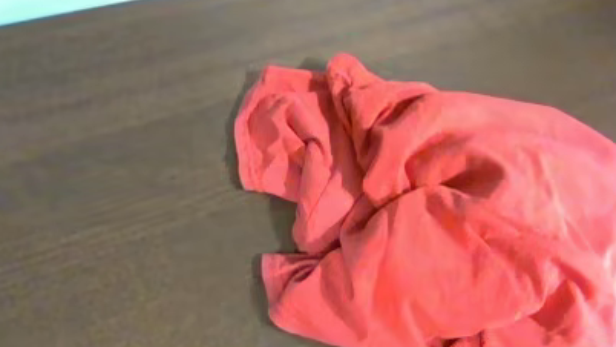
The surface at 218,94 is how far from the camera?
0.474 m
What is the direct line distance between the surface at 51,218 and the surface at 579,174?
0.454 m
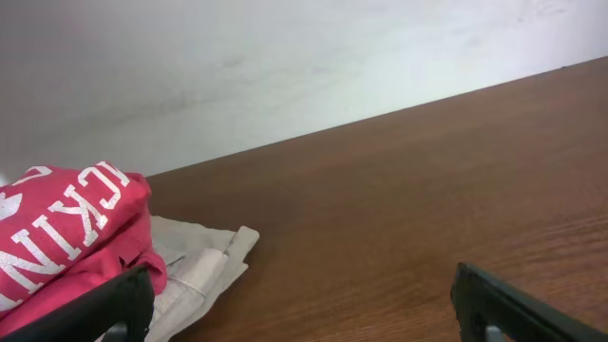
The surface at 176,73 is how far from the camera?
0.547 m
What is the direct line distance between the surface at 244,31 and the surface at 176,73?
0.143 m
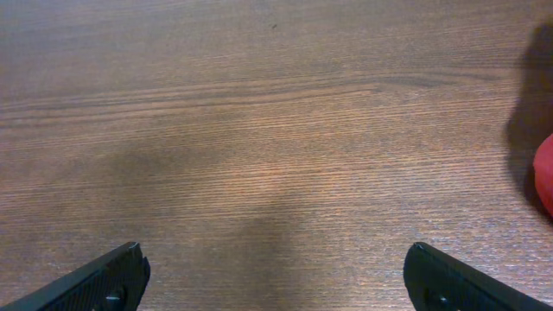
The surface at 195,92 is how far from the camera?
0.262 m
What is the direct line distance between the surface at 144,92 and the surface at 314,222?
0.203 m
